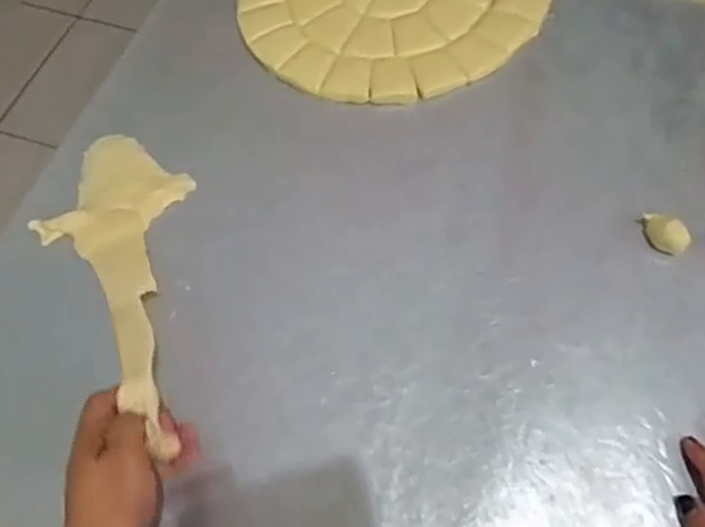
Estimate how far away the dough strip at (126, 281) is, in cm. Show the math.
Opposite edges: (105, 137), (171, 461)
Physical size ≈ 26.5 cm
Size in the image = √((171 - 105)² + (461 - 137)²) = 331 px
Focal length ≈ 720 px
Depth = focal length × physical size / size in the image = 720 × 26.5 / 331 = 57.6 cm
